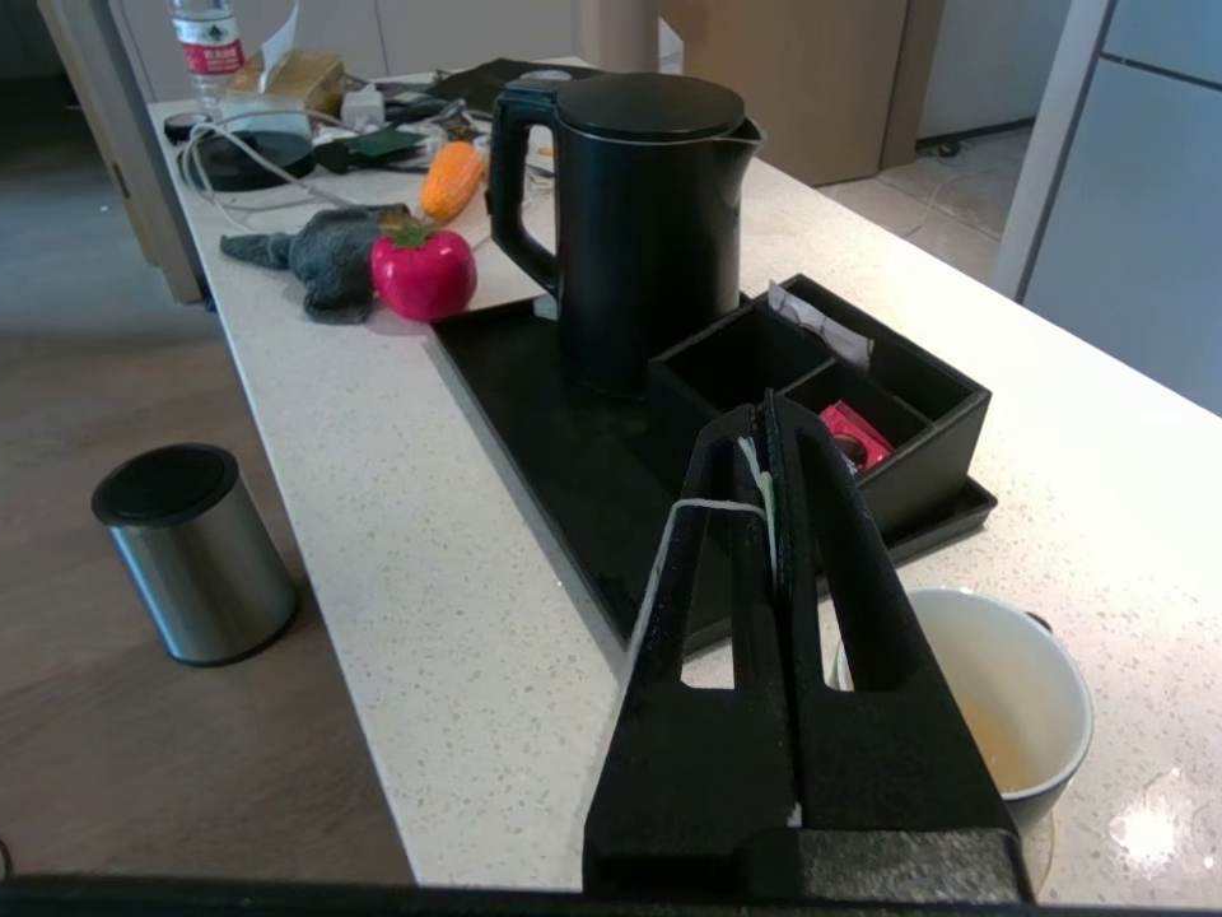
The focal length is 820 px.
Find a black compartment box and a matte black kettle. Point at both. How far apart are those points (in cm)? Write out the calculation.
Black compartment box: at (751, 354), depth ~ 54.9 cm
Matte black kettle: at (656, 135), depth ~ 47.9 cm
Gap across the image ~ 13.4 cm
Depth gap = 54.9 - 47.9 = 7.0 cm
Straight-line distance = sqrt(gap across the image**2 + depth gap**2) = sqrt(13.4**2 + 7.0**2) = 15.1 cm
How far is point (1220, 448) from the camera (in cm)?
55.9
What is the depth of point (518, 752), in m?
0.368
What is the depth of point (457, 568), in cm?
45.1
